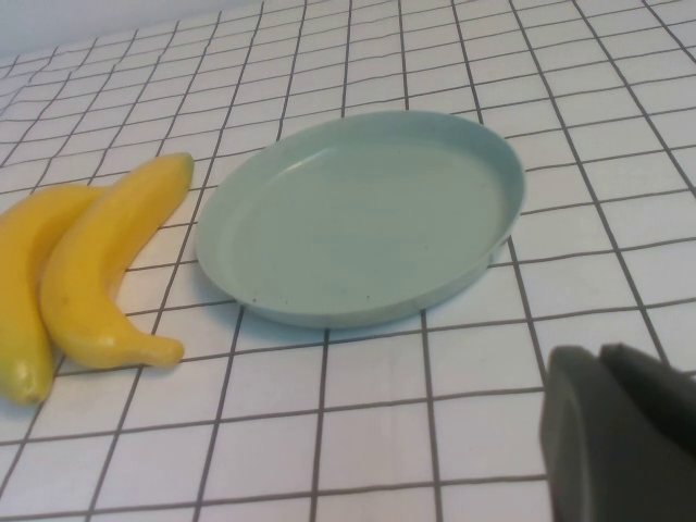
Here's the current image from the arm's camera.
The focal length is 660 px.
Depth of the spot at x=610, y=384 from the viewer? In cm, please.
9.6 centimetres
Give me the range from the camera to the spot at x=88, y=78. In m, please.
0.701 metres
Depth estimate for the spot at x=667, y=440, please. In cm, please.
8.0 centimetres
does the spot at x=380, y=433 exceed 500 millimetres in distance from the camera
No
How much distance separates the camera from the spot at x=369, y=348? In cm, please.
33.0 centimetres
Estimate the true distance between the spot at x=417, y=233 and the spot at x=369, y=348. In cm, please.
8.8 centimetres
